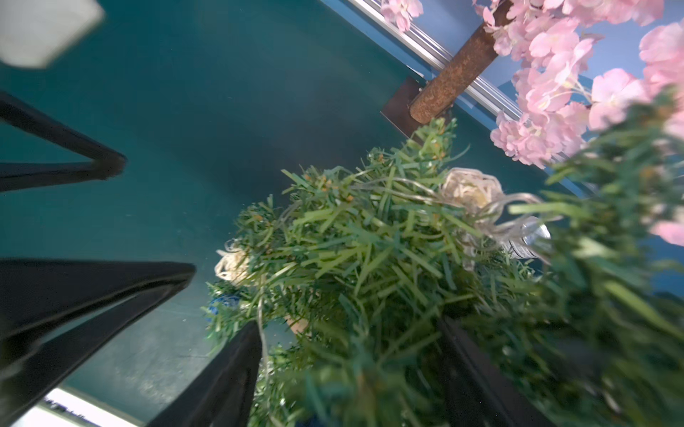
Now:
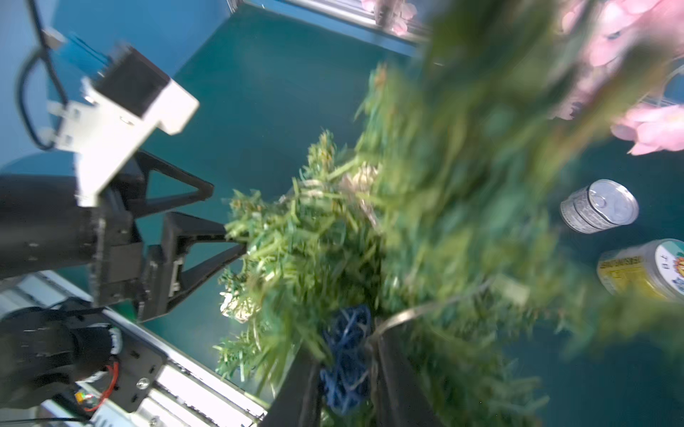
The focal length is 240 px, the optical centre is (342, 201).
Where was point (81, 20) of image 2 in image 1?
out of view
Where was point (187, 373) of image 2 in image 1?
[65, 406]
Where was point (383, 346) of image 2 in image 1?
moved
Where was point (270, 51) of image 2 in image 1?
out of view
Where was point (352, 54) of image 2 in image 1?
[333, 27]
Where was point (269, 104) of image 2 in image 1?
[226, 57]
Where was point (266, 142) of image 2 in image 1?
[217, 105]
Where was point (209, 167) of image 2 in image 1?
[128, 119]
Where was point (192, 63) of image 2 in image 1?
out of view
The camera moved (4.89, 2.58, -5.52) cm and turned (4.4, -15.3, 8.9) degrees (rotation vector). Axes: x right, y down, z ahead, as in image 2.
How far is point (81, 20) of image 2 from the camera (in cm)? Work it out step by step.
Match in image 1: out of view, so can't triangulate
Estimated depth ≈ 45.2 cm
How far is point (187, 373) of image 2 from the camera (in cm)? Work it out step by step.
Match in image 1: (65, 406)
Lens distortion: small, but non-square pixels can throw off triangulation
Estimated depth ≈ 36.7 cm
